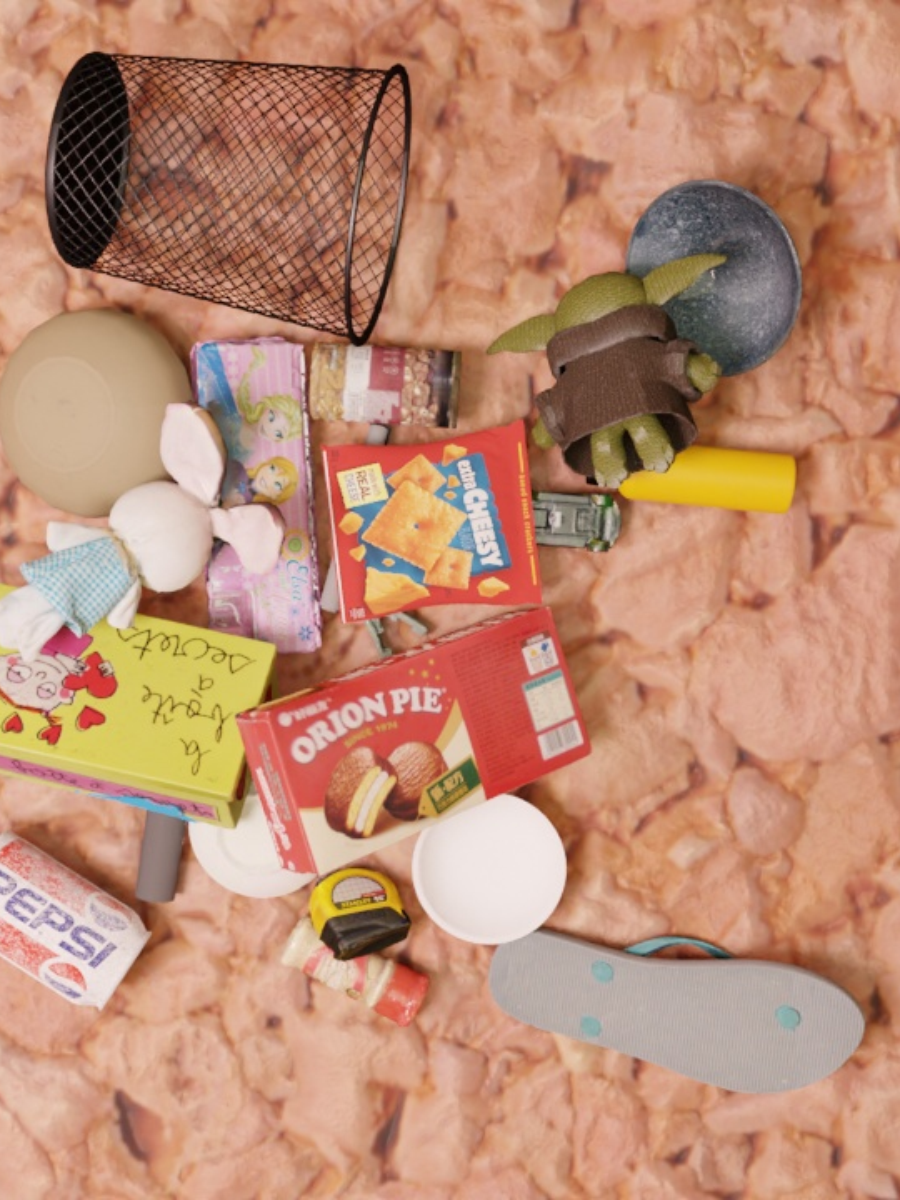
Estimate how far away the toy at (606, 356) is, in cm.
105.8
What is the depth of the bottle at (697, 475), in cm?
109.6
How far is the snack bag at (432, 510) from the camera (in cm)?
108.8
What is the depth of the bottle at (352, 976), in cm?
112.7
